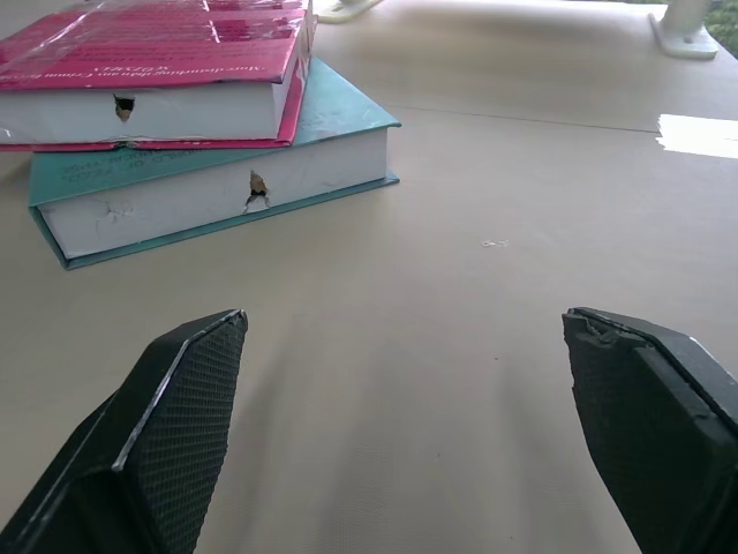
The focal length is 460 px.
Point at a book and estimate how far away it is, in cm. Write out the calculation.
Location: (100, 204)
Opposite edges: (30, 209), (387, 112)
Size in the image = sqrt((387 - 30)^2 + (209 - 112)^2) = 370 px
Real size ≈ 16.5 cm
Distance = focal length * real size / size in the image = 460 * 16.5 / 370 = 20.5 cm
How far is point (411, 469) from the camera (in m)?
0.13
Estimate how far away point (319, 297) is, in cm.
18.7
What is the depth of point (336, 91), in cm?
25.4
